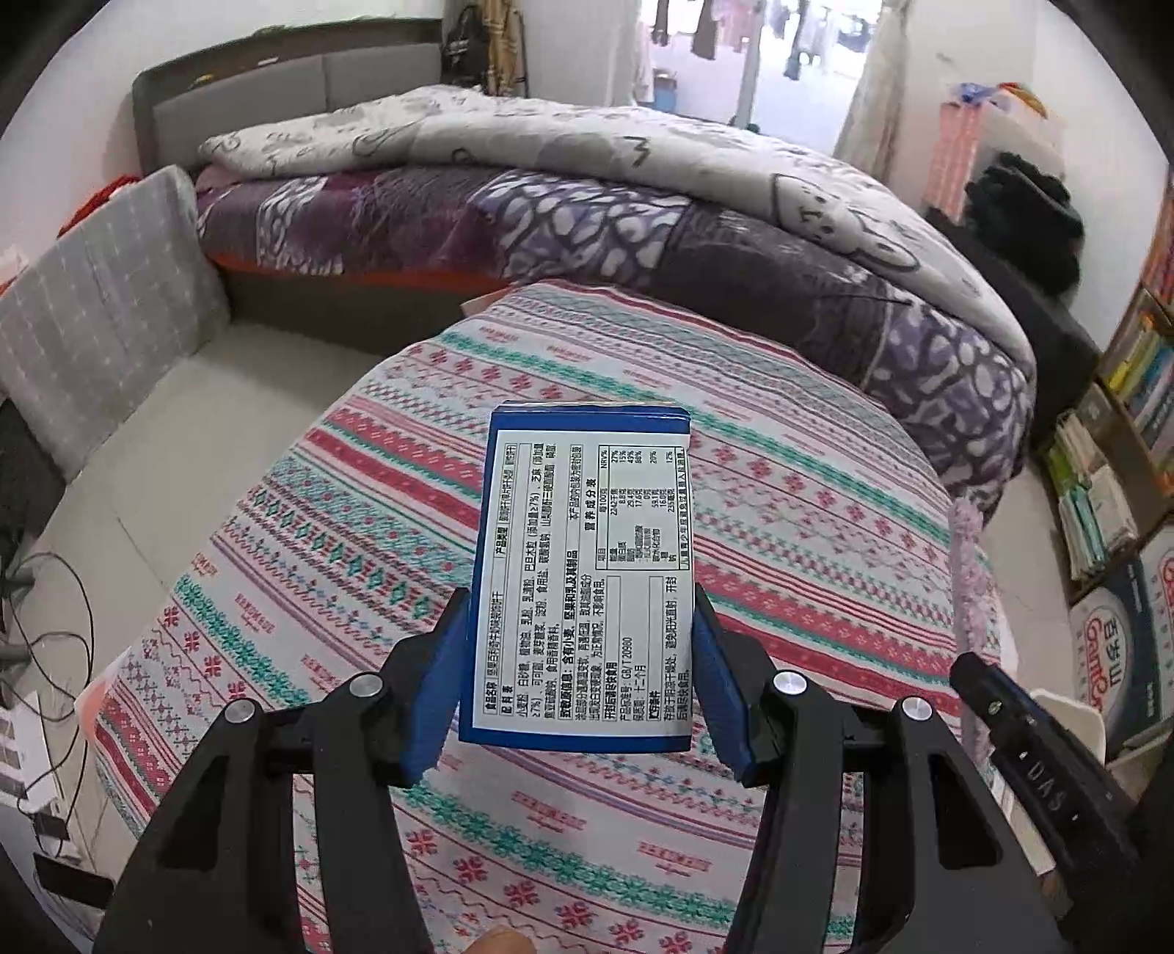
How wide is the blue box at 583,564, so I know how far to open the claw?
around 5.6 cm

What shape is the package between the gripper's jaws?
It is a flat-faced rectangular box.

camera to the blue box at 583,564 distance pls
around 11.1 cm

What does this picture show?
A black gripper holds a packaged food box above a patterned cloth in a bedroom, with a bed behind it and a bookshelf on the right.

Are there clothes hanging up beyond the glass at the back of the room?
Yes, several are hanging there.

